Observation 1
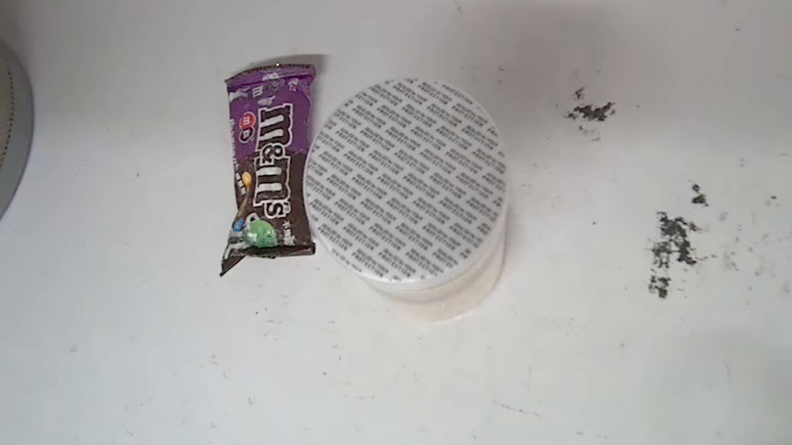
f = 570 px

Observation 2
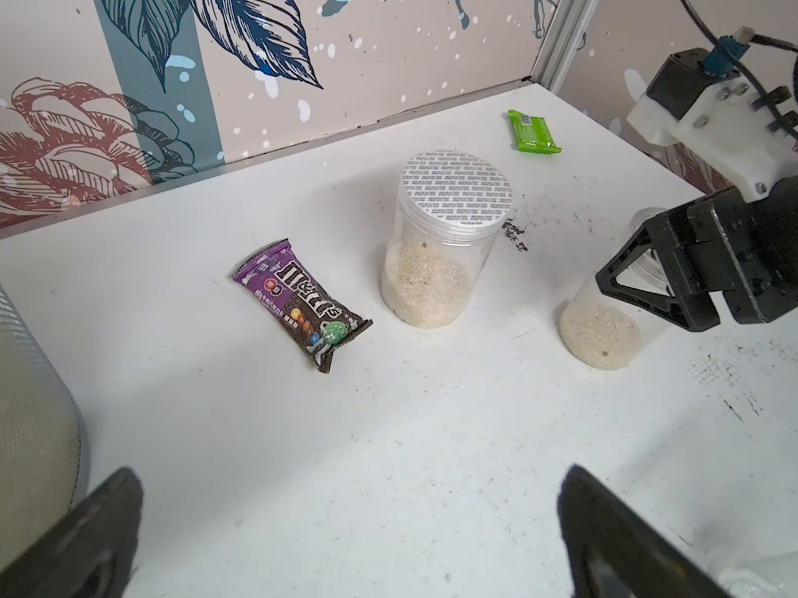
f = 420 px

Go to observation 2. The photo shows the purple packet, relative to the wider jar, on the left.
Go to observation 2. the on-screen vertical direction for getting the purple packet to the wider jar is up
